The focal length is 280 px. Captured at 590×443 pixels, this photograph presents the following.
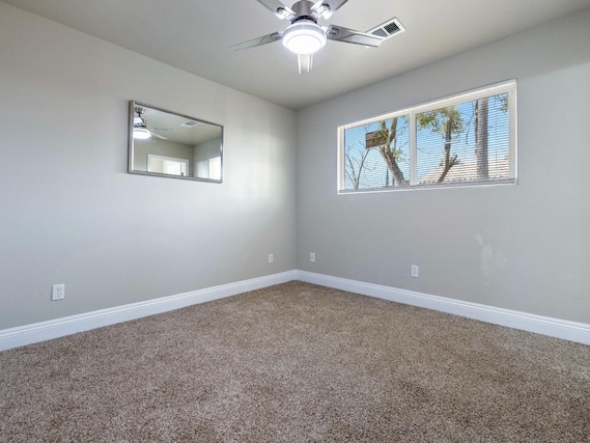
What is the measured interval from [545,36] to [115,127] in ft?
12.5

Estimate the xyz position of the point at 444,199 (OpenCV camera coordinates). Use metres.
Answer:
(1.53, -0.22, 2.87)

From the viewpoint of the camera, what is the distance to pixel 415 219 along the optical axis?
10.1ft

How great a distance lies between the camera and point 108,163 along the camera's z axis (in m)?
2.53

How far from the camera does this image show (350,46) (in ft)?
8.35

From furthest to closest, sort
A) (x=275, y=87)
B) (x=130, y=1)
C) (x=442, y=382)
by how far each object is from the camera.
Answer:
(x=275, y=87)
(x=130, y=1)
(x=442, y=382)

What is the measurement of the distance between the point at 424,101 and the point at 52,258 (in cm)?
378

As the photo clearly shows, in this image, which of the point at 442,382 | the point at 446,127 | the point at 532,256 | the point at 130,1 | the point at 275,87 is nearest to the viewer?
the point at 442,382

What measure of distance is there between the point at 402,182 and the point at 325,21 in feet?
5.96

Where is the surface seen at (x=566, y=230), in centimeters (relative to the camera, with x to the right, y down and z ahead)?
(217, 7, 224)

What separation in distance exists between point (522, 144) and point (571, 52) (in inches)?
29.0

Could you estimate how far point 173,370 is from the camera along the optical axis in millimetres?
1758

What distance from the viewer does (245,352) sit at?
2007 mm

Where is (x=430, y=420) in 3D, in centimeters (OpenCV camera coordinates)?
(65, 95, 133)

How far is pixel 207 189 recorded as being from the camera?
3261 millimetres

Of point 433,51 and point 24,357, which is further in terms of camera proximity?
point 433,51

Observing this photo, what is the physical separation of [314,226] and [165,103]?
241 centimetres

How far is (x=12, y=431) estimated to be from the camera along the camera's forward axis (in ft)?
4.09

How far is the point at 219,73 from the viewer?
3.07 metres

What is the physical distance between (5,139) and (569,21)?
4438 millimetres

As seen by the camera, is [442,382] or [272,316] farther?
[272,316]

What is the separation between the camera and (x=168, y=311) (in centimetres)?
287

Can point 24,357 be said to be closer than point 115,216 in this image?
Yes
